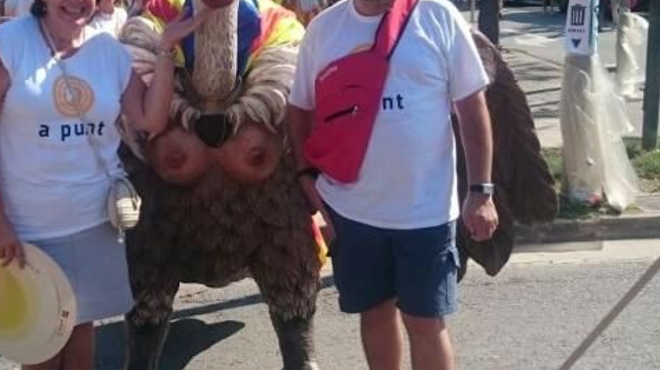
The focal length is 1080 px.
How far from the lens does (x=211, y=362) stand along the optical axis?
4.76 meters

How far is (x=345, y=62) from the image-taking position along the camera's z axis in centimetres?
332

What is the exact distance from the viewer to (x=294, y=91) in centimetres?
354

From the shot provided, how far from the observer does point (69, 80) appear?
3309 millimetres

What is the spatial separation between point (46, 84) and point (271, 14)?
966 mm

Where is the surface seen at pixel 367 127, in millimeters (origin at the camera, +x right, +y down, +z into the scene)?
(113, -174, 3302)

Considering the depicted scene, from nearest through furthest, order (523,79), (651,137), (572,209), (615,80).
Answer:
(572,209) → (651,137) → (615,80) → (523,79)

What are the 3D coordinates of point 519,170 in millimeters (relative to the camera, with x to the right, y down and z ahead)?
(704, -55, 4115)

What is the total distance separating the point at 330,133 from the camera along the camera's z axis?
3.37 meters

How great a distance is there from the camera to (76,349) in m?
3.58

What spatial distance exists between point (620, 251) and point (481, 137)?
11.5 ft

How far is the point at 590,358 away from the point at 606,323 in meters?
1.56

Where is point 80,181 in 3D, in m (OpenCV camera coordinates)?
(-0.79, -0.01, 3.37)

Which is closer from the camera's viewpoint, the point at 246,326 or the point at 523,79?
the point at 246,326

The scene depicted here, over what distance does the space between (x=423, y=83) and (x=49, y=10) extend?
3.93 ft

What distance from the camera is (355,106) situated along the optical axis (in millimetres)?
3300

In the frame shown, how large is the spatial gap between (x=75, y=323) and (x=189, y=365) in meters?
1.40

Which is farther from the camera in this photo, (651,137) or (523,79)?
(523,79)

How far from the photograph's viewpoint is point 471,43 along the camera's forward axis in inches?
134

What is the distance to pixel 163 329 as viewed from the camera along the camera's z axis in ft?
13.2

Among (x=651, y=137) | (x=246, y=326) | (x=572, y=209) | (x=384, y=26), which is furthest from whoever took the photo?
(x=651, y=137)

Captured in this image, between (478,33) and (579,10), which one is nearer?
(478,33)

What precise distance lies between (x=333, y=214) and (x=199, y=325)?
1938 millimetres
